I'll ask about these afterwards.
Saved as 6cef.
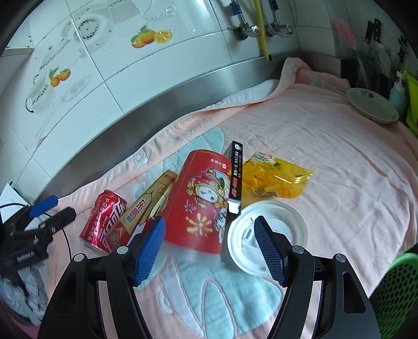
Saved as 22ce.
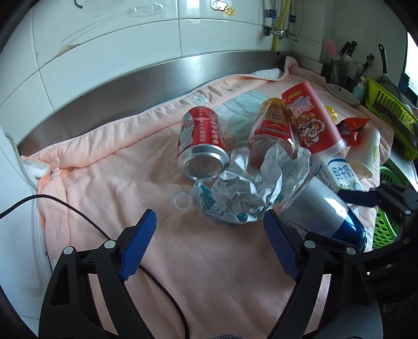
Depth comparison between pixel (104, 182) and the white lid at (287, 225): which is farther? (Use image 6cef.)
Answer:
pixel (104, 182)
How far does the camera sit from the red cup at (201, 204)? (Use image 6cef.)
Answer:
146 mm
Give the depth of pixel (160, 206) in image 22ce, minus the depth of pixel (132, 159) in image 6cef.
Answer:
-168 mm
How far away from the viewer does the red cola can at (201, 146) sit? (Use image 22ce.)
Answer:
180 mm
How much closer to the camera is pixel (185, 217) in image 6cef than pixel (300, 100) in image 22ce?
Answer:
54 mm
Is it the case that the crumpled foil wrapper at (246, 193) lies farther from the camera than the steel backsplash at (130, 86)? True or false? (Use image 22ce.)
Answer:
false
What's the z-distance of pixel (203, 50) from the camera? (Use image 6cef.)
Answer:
317 mm
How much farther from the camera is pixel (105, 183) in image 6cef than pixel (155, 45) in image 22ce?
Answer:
75 mm
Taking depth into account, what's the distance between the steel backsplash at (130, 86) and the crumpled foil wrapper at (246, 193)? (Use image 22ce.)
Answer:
317 mm
